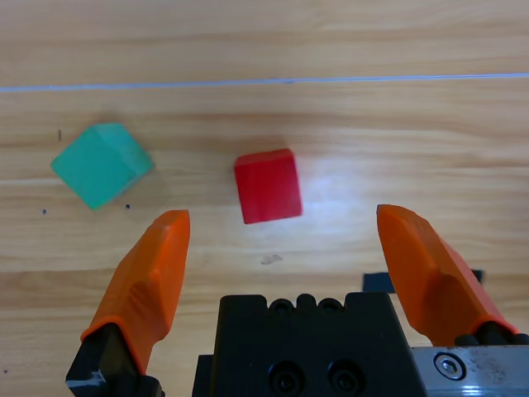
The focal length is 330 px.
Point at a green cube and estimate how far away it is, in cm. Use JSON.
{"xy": [102, 164], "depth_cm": 20.5}
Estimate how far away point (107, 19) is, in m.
0.218
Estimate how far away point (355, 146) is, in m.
0.244
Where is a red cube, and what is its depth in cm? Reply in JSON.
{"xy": [266, 186], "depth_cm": 21.1}
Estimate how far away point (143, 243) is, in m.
0.108
